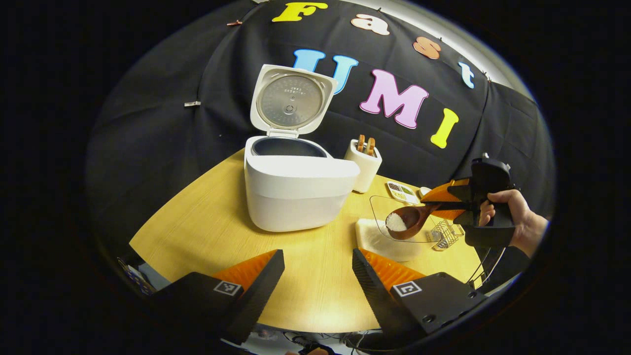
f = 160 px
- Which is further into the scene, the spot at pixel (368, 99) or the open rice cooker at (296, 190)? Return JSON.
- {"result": "spot at pixel (368, 99)"}
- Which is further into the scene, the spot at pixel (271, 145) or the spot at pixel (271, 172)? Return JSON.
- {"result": "spot at pixel (271, 145)"}
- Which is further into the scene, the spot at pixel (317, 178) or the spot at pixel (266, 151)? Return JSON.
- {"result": "spot at pixel (266, 151)"}
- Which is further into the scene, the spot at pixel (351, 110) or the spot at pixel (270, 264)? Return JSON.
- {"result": "spot at pixel (351, 110)"}
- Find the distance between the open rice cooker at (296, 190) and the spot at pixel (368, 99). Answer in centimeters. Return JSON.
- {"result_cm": 70.2}
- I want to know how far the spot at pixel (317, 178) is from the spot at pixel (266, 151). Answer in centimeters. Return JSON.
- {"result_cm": 24.6}
